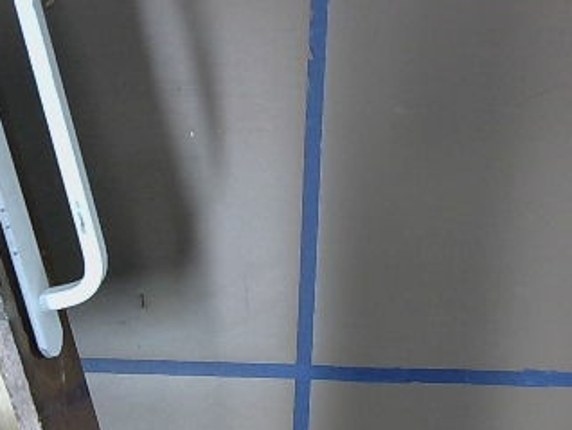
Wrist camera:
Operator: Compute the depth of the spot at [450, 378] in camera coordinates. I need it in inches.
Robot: Approximately 20.8 inches
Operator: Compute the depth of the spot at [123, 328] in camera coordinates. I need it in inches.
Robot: Approximately 20.5 inches
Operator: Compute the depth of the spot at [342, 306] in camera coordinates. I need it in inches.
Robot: Approximately 20.4 inches
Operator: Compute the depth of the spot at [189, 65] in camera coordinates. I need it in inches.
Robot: Approximately 19.1 inches
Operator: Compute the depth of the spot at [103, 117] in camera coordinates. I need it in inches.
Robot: Approximately 19.4 inches
